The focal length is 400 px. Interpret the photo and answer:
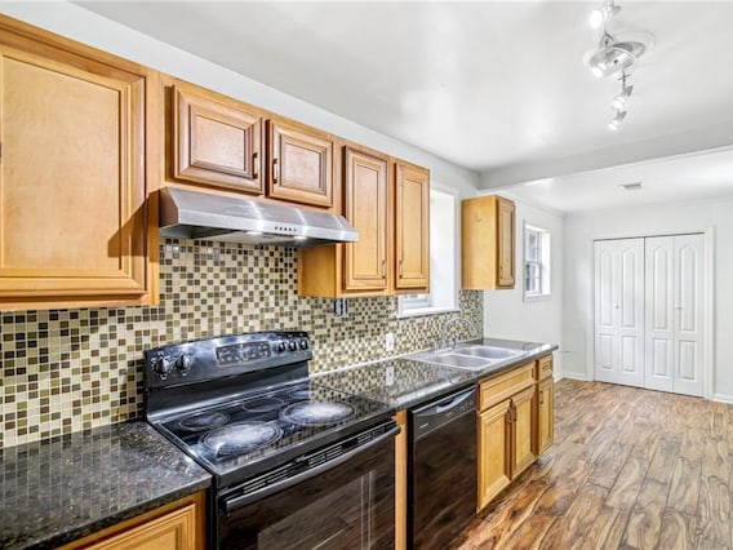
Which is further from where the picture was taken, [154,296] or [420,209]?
[420,209]

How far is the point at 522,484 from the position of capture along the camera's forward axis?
2.89 metres

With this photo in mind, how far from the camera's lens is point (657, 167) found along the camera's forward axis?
3.44 m

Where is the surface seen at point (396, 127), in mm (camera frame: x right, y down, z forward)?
(208, -1011, 2727)

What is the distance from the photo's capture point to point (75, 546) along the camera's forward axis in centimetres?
96

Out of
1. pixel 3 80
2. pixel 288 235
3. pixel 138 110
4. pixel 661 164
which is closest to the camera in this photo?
pixel 3 80

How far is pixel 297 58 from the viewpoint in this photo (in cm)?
188

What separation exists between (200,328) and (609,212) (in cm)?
568

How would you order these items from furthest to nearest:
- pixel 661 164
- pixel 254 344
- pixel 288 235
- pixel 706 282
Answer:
pixel 706 282 > pixel 661 164 > pixel 254 344 > pixel 288 235

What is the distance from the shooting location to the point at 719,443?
359 cm

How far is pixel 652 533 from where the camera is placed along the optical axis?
2.35 meters

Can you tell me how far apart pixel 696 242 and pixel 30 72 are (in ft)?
20.8

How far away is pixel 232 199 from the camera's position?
5.16 ft

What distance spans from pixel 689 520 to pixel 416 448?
1976 mm

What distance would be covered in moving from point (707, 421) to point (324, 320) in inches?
172

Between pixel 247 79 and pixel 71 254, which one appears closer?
pixel 71 254

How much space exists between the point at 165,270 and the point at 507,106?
2.10 metres

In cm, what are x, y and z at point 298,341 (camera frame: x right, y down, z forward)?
(-36, 35, 212)

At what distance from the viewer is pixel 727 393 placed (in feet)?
15.7

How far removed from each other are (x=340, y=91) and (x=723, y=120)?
8.20 ft

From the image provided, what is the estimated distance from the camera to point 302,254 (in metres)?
2.23

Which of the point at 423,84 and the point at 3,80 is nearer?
the point at 3,80

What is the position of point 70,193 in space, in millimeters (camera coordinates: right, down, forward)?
(-902, -249, 1213)
